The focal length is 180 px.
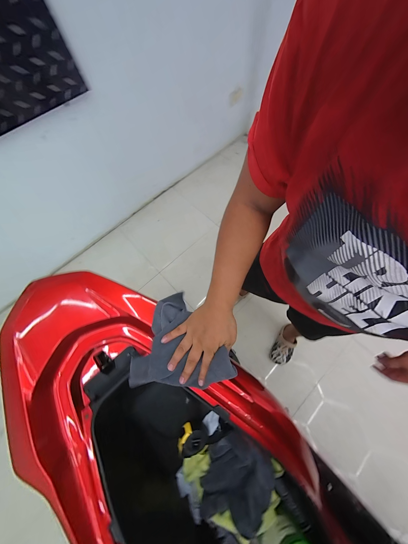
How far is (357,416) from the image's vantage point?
0.993 metres

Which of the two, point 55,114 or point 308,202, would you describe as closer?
point 308,202

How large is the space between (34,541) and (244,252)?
1745 millimetres

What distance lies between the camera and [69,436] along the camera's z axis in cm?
36.9

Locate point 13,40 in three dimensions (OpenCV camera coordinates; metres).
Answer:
(-0.624, -0.758, 0.600)

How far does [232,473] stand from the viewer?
1.560 feet

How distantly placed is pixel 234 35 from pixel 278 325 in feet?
5.637

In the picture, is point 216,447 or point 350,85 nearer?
point 350,85

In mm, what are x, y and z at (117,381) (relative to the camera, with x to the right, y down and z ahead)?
(-193, 245, 408)

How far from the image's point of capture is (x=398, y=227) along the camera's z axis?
146 mm

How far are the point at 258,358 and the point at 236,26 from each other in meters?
1.881

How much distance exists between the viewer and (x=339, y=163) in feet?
0.499

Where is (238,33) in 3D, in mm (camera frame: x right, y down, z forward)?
(201, -1375, 1056)

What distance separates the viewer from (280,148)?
20.0 cm

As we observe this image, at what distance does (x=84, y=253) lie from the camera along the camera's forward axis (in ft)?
4.518

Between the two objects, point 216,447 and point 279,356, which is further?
point 279,356

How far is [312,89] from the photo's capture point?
0.478 feet

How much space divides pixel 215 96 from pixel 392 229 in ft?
5.714

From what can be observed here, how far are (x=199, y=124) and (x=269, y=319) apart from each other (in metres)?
1.519

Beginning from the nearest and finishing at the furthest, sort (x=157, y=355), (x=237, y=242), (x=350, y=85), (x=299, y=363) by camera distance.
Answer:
(x=350, y=85) < (x=237, y=242) < (x=157, y=355) < (x=299, y=363)

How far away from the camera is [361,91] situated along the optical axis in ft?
0.406

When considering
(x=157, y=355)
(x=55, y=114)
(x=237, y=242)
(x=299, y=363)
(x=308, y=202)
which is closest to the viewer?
(x=308, y=202)

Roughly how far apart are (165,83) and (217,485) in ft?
5.377
